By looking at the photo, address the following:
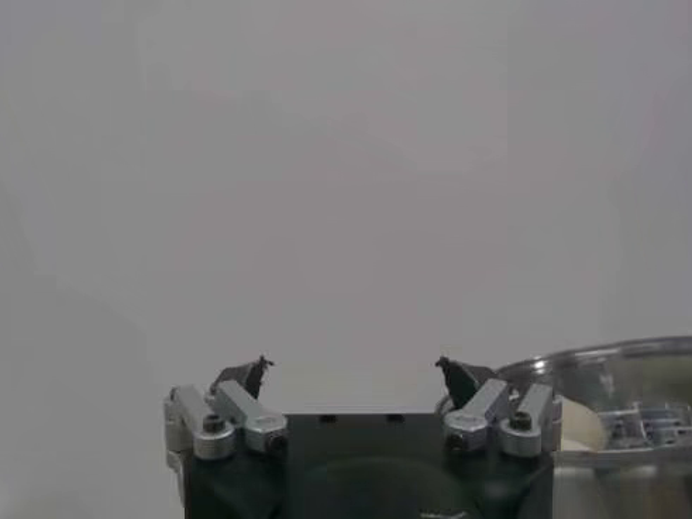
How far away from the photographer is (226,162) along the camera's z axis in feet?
2.141

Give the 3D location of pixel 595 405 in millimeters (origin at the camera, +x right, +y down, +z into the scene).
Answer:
(267, 156, 502)

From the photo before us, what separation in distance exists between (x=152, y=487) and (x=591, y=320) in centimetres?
68.3

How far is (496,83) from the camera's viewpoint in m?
0.683

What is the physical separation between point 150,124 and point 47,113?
0.140m

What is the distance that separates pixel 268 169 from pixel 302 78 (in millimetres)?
139

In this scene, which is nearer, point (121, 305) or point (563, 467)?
point (563, 467)

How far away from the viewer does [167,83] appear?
25.13 inches

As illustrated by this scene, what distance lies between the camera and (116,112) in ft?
2.077

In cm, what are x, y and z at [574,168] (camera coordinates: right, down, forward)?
(33.5, -13.4, 69.2)

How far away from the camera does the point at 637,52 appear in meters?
0.695

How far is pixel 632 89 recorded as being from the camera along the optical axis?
2.282ft

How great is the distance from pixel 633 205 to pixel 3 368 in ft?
3.084

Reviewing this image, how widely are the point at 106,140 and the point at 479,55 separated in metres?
0.547

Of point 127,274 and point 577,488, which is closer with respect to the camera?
point 577,488

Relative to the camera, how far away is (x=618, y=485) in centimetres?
26.5

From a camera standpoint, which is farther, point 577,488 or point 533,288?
point 533,288

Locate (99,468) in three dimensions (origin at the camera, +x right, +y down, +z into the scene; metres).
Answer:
(-0.355, 0.300, 0.647)

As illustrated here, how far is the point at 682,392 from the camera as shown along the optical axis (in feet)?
1.514

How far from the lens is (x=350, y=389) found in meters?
0.676

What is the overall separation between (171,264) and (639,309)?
68.6cm
